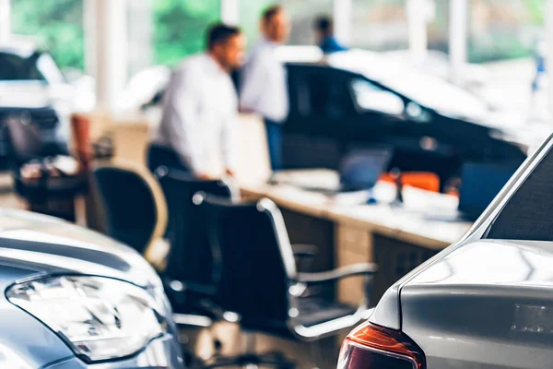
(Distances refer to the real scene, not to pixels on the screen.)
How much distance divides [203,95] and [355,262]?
1822 mm

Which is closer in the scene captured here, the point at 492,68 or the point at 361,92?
the point at 361,92

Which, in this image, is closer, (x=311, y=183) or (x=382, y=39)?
(x=311, y=183)

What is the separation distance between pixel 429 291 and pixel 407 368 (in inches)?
4.9

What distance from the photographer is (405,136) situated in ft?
33.9

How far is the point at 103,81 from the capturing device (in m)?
17.1

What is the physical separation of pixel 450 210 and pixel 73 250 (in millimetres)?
2823

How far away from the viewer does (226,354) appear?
6247 mm

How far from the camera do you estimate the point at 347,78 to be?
35.6 ft

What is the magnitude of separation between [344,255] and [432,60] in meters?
11.9

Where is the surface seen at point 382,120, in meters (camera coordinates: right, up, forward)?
(0.90, 0.55, 10.63)

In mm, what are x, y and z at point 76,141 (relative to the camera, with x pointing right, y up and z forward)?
(-1503, 321, 9366)

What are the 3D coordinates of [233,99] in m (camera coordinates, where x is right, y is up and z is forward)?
(-0.26, 0.51, 7.53)

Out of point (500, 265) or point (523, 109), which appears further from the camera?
point (523, 109)

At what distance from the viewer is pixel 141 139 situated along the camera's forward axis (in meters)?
9.54

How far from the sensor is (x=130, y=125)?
958 cm

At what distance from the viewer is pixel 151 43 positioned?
60.3ft

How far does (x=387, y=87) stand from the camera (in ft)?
34.0

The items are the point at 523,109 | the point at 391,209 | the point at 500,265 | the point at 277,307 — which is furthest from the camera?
the point at 523,109

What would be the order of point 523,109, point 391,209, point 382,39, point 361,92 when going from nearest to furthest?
point 391,209
point 361,92
point 523,109
point 382,39

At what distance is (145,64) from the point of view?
1836 centimetres

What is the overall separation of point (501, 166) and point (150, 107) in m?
10.2

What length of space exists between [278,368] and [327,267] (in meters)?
1.07
